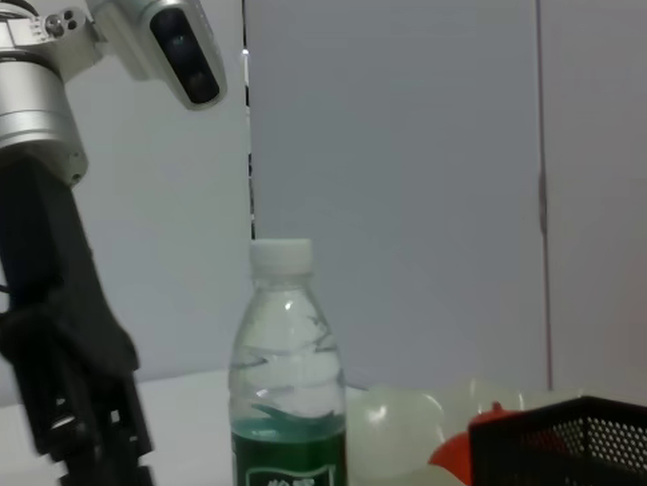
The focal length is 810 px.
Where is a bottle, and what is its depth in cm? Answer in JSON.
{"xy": [289, 431], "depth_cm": 38.8}
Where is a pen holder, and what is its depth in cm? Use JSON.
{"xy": [567, 471], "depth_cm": 27.1}
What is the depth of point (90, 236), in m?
0.89
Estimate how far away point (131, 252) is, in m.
0.91
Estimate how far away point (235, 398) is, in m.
0.41
